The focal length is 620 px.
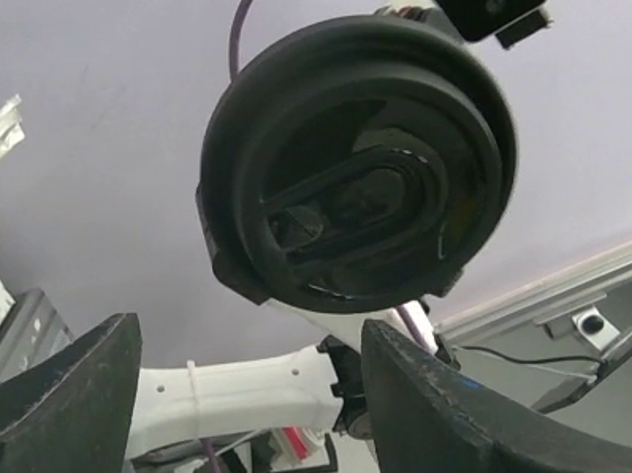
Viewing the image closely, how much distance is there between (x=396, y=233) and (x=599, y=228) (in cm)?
76.8

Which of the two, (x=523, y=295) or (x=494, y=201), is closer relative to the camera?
(x=494, y=201)

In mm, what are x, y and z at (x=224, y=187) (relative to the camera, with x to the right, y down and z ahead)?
(-25, -13, 166)

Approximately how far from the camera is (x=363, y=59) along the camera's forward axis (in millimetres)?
155

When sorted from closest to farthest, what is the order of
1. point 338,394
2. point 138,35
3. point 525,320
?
1. point 338,394
2. point 138,35
3. point 525,320

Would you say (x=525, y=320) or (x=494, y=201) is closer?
(x=494, y=201)

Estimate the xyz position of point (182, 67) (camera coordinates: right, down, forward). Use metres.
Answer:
(-0.151, -0.192, 0.698)

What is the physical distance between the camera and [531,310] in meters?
0.839

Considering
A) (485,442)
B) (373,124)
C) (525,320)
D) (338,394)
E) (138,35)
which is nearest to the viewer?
(485,442)

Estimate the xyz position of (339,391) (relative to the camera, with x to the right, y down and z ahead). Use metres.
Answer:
(0.020, 0.137, 0.549)

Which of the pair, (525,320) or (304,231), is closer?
(304,231)

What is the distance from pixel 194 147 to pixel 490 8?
499mm

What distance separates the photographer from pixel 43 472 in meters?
0.080

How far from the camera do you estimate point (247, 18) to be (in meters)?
0.690

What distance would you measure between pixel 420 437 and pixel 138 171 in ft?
2.255

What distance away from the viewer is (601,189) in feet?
2.726

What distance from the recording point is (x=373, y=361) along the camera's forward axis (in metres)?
0.135

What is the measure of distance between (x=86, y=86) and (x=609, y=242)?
2.285 ft

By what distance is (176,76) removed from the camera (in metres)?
0.701

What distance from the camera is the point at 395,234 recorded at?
17.0cm

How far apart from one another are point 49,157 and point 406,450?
2.295 feet

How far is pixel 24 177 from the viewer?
71.2 centimetres

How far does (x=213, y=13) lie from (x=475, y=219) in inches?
23.13
